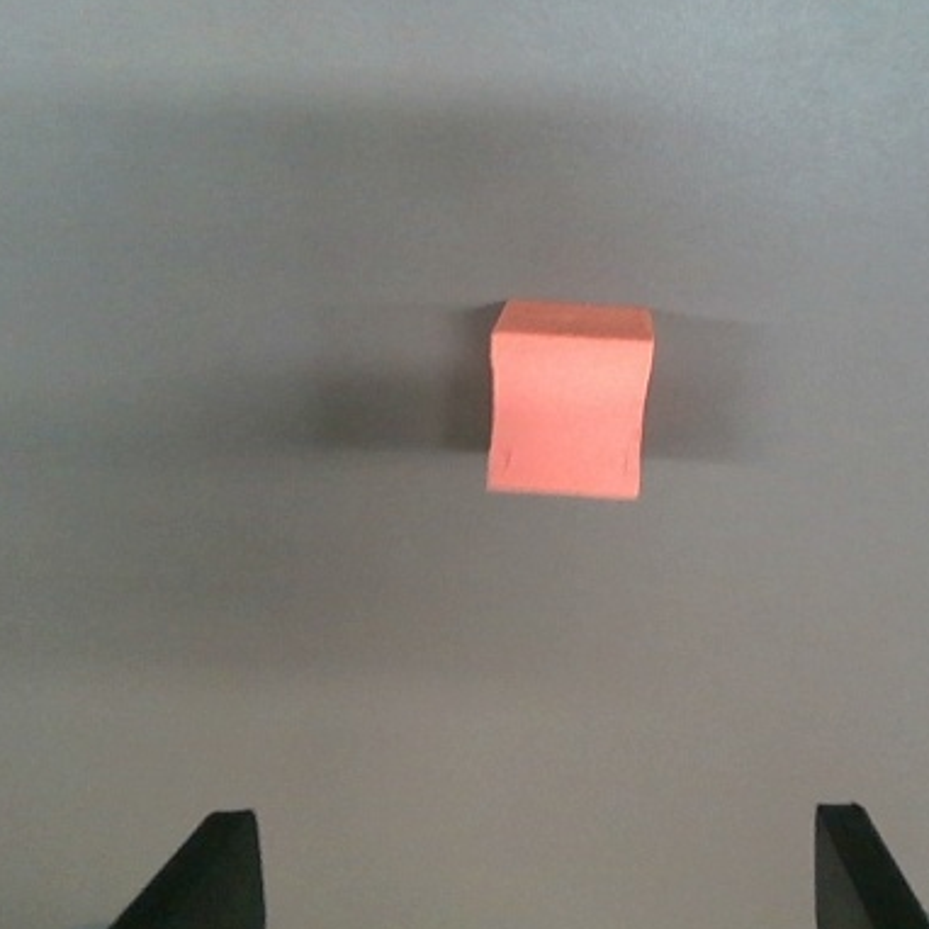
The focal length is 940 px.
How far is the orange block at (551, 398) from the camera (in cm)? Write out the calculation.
True size: about 5.6 cm
Edge pixels: (496, 395), (644, 404)
Size in the image = sqrt((644 - 496)^2 + (404 - 395)^2) = 148 px
Distance = focal length * true size / size in the image = 940 * 5.6 / 148 = 35.6 cm
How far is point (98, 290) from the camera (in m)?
0.41
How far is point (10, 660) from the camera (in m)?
0.48
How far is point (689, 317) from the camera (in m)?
0.40
